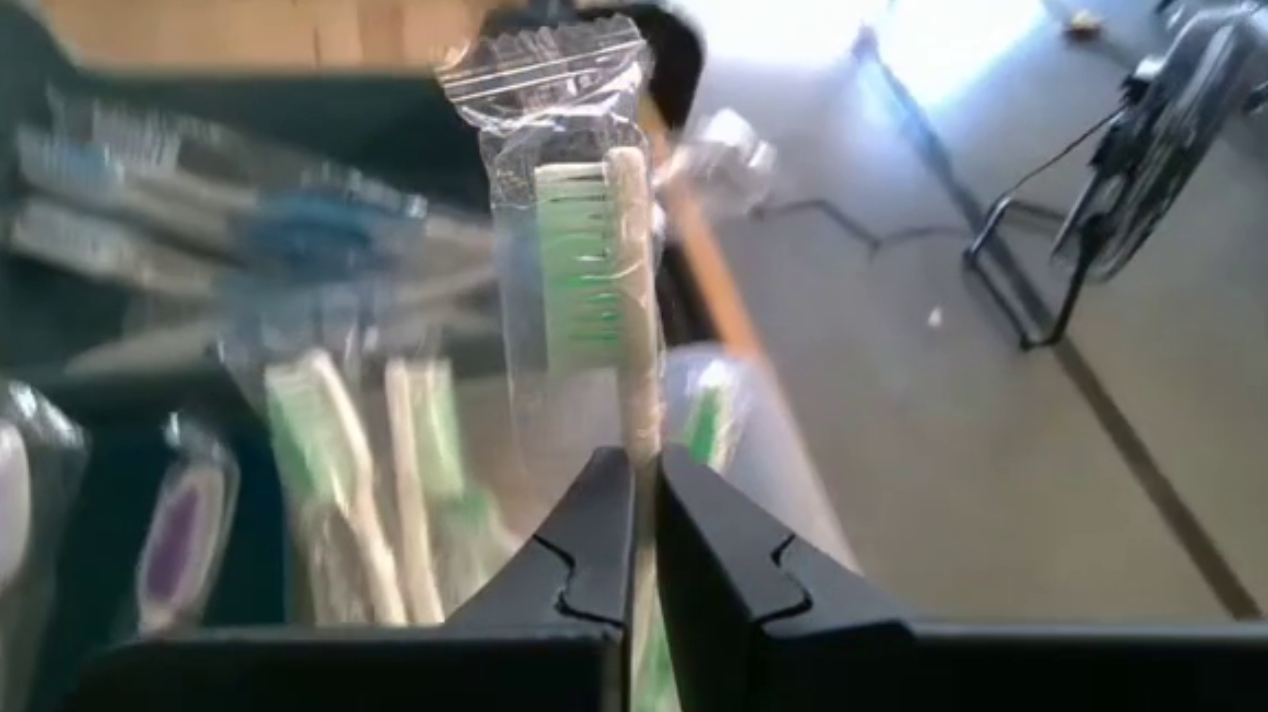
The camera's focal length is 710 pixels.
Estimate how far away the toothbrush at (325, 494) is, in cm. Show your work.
Actual size ≈ 1.9 cm
Edge pixels: (292, 504), (373, 482)
Size in the image = √((373 - 292)² + (504 - 482)²) = 84 px
Distance from the camera = focal length × actual size / size in the image = 710 × 1.9 / 84 = 16.1 cm
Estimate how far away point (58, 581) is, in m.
0.138
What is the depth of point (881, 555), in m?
1.195
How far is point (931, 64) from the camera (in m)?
2.089
